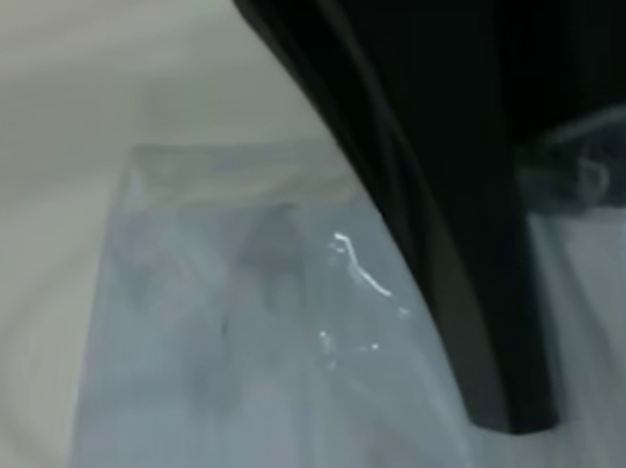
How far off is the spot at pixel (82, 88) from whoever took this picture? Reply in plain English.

The spot at pixel (82, 88) is at a depth of 0.427 m.

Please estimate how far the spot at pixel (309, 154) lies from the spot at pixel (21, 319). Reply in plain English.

Between the spot at pixel (309, 154) and the spot at pixel (21, 319), the distance is 0.103 m.

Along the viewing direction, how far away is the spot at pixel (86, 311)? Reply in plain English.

The estimated depth of the spot at pixel (86, 311) from the camera is 0.379 m.

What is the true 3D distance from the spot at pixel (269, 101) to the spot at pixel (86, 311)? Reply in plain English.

The distance of the spot at pixel (269, 101) from the spot at pixel (86, 311) is about 0.092 m.

